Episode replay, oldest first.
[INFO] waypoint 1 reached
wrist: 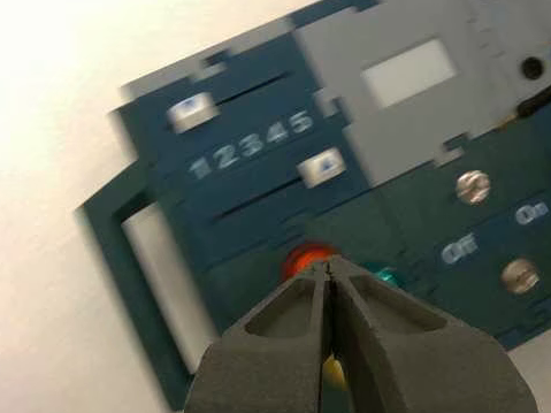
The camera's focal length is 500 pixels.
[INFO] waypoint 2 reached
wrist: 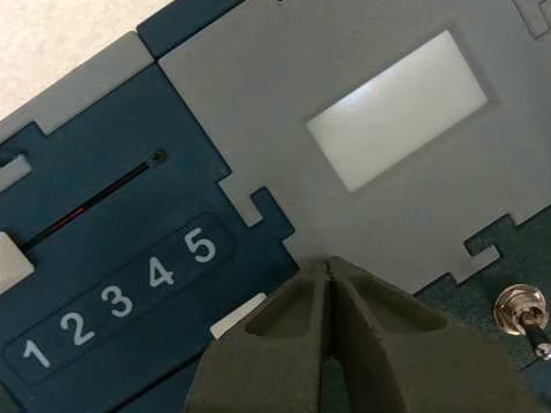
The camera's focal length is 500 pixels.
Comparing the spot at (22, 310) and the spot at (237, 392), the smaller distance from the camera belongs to the spot at (237, 392).
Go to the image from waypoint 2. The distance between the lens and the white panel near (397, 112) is fourteen centimetres.
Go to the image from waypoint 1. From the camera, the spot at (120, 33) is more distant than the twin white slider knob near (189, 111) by eleven centimetres.
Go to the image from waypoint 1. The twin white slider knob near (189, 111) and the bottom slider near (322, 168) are eight centimetres apart.
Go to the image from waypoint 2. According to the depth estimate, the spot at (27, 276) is fifteen centimetres from the camera.
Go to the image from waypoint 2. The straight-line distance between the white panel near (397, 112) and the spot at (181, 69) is six centimetres.
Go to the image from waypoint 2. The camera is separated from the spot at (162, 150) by fourteen centimetres.
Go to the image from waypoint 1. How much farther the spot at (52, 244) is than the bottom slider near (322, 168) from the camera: eight centimetres.
